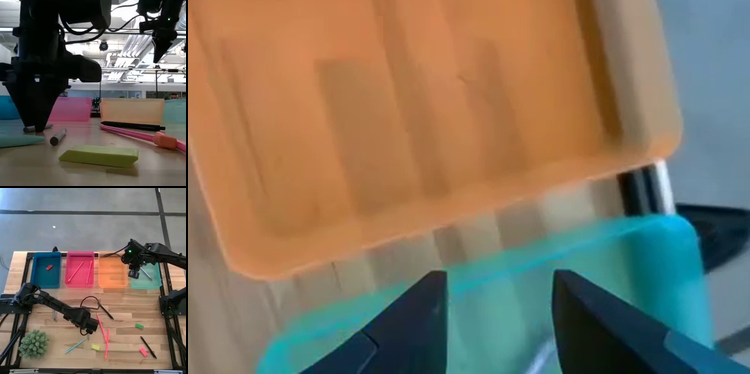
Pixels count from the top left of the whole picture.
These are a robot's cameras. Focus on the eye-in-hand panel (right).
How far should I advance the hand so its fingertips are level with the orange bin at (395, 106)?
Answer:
0.202 m.
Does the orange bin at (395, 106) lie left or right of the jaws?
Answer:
Left.
